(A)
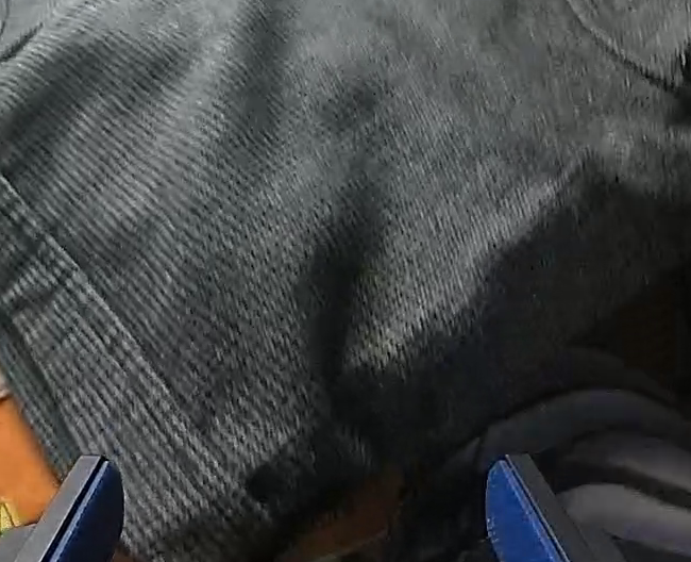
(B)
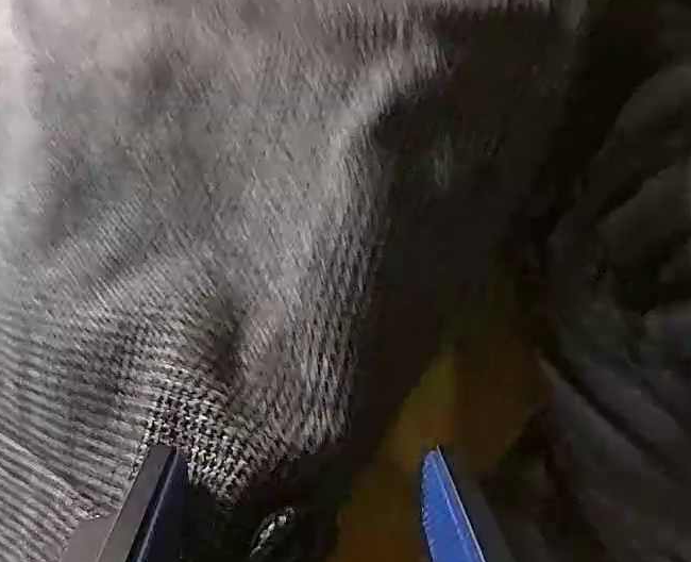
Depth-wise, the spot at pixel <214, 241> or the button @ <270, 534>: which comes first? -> the button @ <270, 534>
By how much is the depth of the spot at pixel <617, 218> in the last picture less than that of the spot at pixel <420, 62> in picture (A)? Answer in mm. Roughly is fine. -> 41 millimeters
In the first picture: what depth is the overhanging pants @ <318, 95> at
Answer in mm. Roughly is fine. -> about 205 millimeters
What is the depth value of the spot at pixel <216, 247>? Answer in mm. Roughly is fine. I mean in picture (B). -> about 138 millimeters
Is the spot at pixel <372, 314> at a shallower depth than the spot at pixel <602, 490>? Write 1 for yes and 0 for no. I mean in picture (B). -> 1
